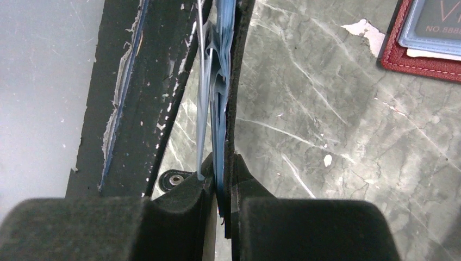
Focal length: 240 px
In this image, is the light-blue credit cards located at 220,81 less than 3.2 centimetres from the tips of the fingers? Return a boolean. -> false
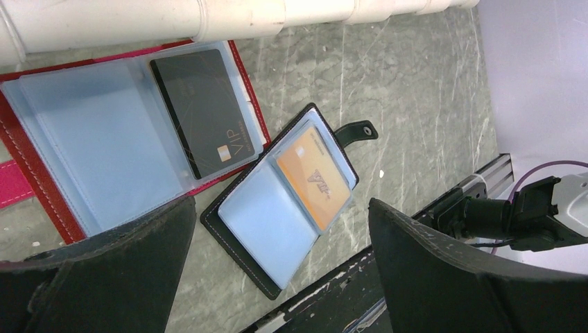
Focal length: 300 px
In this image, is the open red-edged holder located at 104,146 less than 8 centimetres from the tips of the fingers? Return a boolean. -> false
